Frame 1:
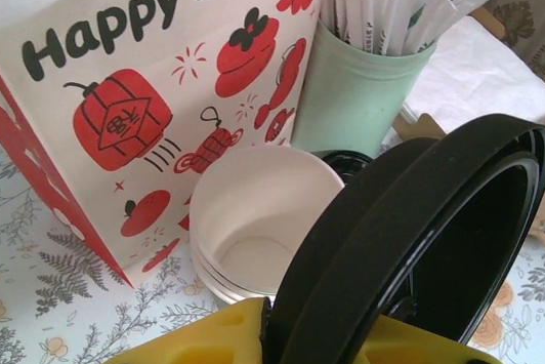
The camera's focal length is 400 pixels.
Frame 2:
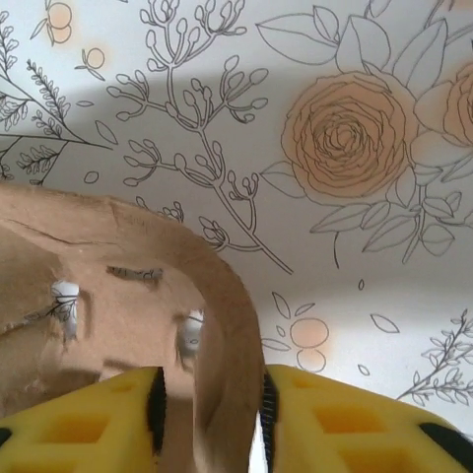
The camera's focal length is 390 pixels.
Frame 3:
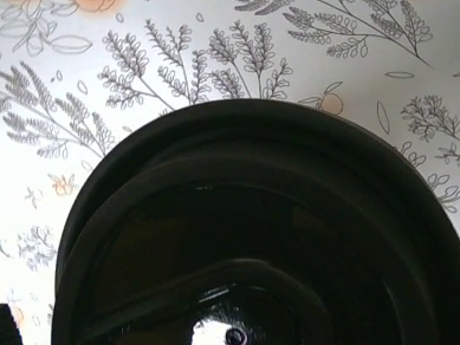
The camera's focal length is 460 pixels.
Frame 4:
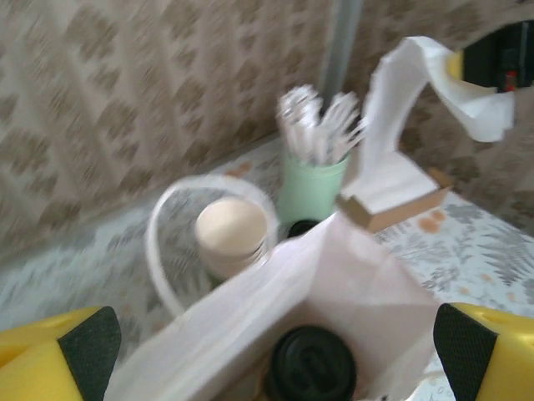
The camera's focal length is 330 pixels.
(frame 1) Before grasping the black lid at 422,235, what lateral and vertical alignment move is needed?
1.7 centimeters to the right; 3.9 centimeters up.

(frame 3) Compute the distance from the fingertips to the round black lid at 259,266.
1.4 centimeters.

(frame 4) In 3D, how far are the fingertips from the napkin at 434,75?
41.4 centimeters.

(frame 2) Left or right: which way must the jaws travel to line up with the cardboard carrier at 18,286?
Left.

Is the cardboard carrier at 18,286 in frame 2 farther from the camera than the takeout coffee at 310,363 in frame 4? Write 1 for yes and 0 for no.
0

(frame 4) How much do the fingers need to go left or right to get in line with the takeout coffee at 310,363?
3.8 centimeters to the right.

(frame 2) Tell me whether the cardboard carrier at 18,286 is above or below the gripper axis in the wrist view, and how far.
0.3 centimeters up.

